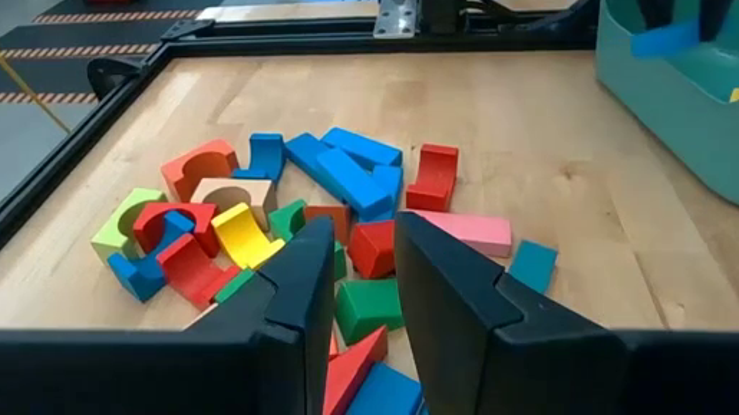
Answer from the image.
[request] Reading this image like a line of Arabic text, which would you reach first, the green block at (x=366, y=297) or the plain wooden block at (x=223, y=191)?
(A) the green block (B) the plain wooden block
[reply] A
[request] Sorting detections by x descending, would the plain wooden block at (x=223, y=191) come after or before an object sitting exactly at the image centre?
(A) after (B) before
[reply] A
